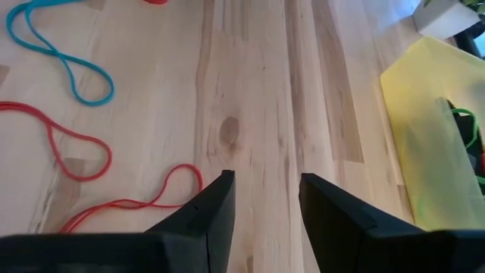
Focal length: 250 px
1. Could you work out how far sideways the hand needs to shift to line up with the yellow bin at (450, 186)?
Estimate: 181 mm to the right.
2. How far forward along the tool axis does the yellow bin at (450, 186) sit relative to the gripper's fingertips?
About 104 mm.
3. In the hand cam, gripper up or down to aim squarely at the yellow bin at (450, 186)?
I'd say down.
